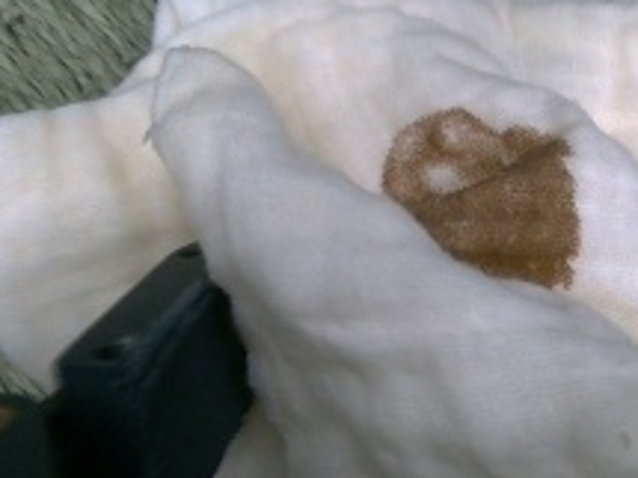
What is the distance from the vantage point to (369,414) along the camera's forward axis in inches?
2.85

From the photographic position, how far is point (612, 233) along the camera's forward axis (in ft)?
0.247

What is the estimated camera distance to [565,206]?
0.076 meters

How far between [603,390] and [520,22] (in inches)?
2.18

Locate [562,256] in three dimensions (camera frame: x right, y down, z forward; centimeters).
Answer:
(3.0, 0.2, 7.6)

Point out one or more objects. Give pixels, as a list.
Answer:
- white cloth [437,259]

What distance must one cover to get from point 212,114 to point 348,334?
34 millimetres

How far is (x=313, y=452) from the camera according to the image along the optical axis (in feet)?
0.260

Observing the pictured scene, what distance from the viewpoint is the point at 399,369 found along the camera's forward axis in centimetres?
7.0

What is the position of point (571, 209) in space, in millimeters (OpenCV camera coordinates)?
(31, -4, 76)

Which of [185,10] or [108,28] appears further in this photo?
[108,28]

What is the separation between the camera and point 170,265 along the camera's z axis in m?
0.088

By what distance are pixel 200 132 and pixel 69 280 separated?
0.030 m

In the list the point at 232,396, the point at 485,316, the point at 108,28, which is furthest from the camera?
the point at 108,28

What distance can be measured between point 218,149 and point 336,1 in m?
0.029

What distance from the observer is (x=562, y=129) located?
79 mm

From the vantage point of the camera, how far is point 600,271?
0.075 meters
